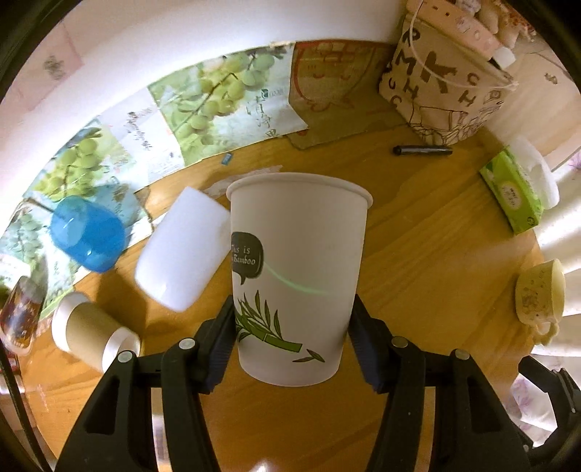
| the plain white cup at (x=297, y=227) depth estimate | 7.6 centimeters |
| the plain white cup at (x=297, y=227) - width | 5.2 centimeters |
